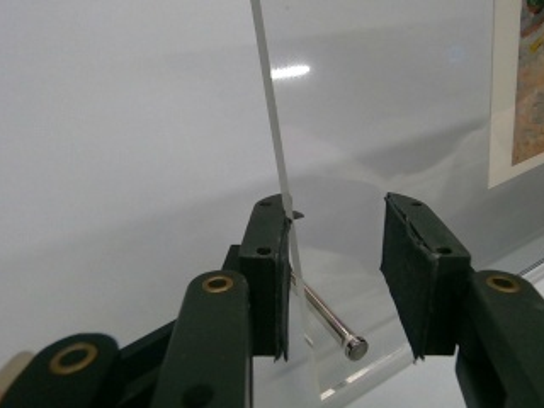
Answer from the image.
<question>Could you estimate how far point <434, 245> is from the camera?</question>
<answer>Around 7.8 cm.</answer>
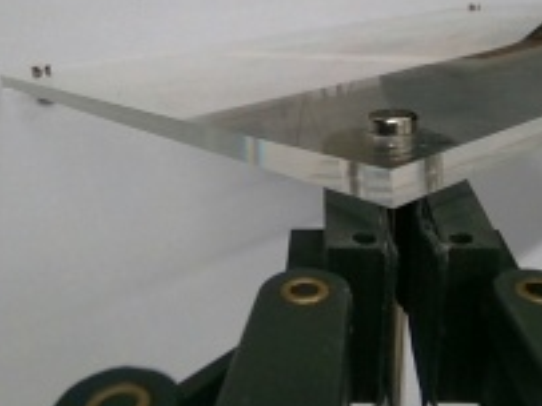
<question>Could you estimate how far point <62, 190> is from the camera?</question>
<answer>Around 22.8 cm.</answer>
